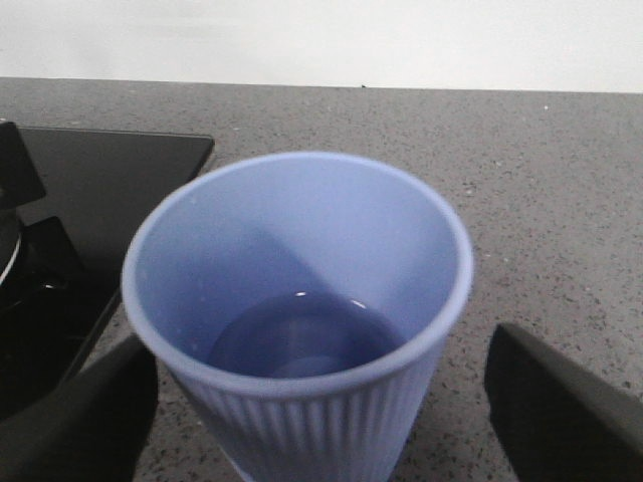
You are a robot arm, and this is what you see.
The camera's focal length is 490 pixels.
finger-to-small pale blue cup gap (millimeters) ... 54
